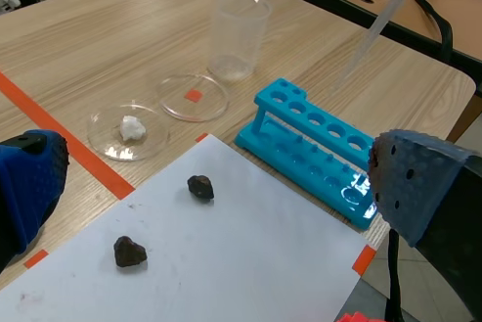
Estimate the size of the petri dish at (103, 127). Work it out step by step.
True size: about 8.9 cm
Edge pixels: (88, 132), (167, 132)
Size in pixels = 167 - 88 = 79 px
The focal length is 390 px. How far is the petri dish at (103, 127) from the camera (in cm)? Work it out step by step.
Depth = focal length * true size / size in pixels = 390 * 8.9 / 79 = 43.9 cm
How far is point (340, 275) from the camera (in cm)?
34.3
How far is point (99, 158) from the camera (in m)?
0.410
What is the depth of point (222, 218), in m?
0.373
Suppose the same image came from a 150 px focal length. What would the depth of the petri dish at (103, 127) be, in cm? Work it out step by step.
Depth = focal length * true size / size in pixels = 150 * 8.9 / 79 = 16.9 cm
